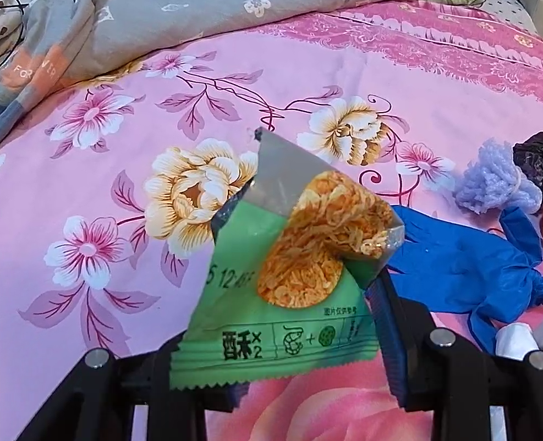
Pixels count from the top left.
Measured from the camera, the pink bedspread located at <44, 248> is 0.206 m away.
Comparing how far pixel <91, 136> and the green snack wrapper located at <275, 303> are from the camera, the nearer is the green snack wrapper located at <275, 303>.
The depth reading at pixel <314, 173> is 0.077 m.
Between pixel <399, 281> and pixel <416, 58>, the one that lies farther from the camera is pixel <416, 58>.
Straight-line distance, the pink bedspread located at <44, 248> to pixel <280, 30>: 0.422 m.
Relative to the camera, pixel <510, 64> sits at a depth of 0.411 m.
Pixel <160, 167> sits 0.266 m from the camera.
